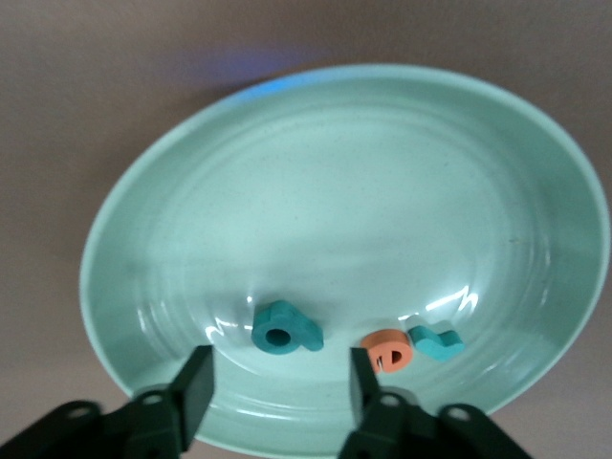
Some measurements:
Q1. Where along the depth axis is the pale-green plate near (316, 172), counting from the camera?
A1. 0.134 m or so.

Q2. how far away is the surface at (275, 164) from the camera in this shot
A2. It's roughly 0.130 m from the lens.

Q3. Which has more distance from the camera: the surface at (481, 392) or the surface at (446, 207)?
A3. The surface at (481, 392) is the farther one.

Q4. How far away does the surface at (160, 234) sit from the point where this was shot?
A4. Close to 0.136 m.

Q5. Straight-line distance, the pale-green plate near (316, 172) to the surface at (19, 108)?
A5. approx 0.098 m

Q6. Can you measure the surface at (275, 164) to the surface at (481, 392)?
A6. Best guess: 0.157 m.

